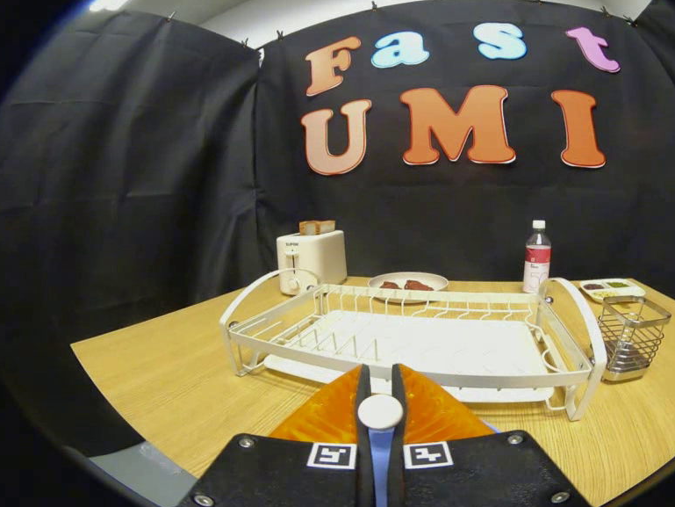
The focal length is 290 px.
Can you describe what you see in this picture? A gripper faces a white dish rack on a wooden table, with a toaster, a plate of food, a bottle and a wire basket around it, and colourful letters on a black curtain behind.
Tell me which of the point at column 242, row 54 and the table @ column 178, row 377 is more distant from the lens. It would be the point at column 242, row 54.
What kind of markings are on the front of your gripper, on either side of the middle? Black and white square markers
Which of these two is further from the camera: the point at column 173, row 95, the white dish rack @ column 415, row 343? Probably the point at column 173, row 95.
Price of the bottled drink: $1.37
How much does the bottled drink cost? $1.37
